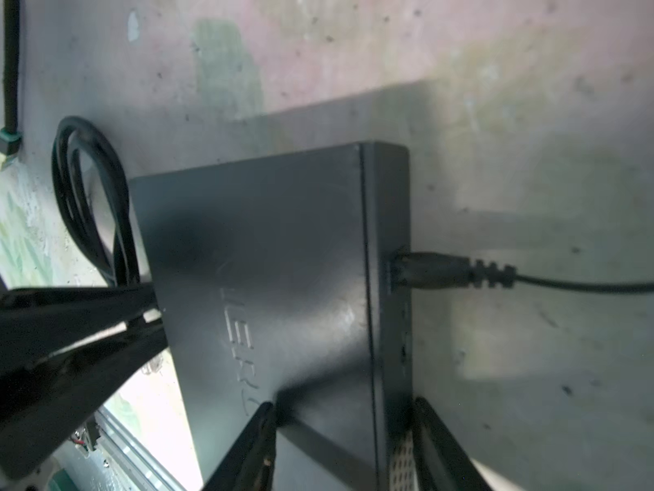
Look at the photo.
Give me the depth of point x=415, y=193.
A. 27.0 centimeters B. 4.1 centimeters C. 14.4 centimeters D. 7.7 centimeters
D.
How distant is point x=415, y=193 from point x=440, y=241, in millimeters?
14 millimeters.
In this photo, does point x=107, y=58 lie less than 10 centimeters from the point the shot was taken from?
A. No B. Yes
A.
